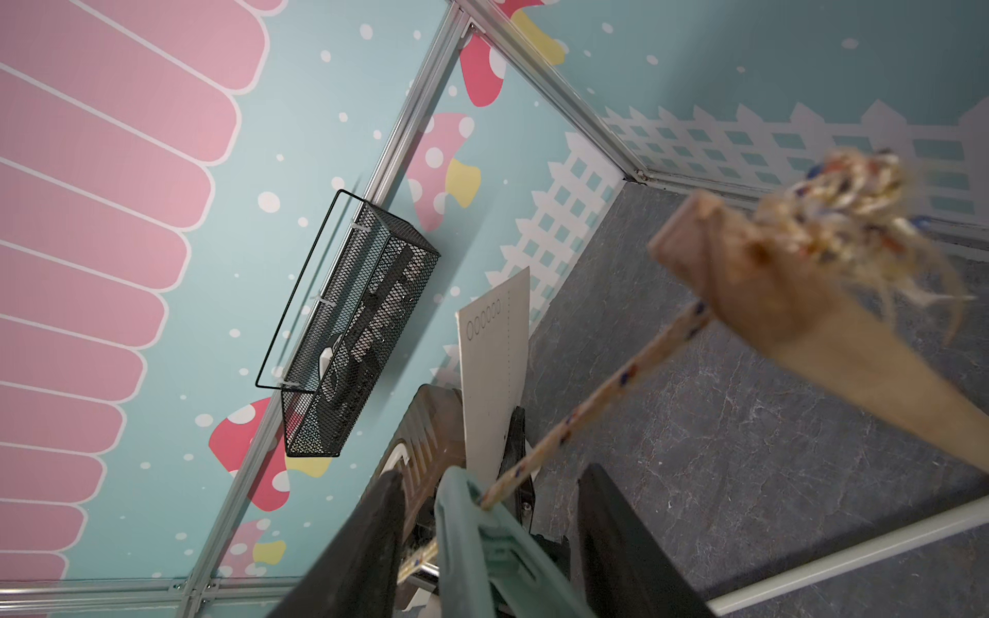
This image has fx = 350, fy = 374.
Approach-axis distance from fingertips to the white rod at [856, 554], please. 12.0 centimetres
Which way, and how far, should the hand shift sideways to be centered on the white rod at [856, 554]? Right 32.6 centimetres
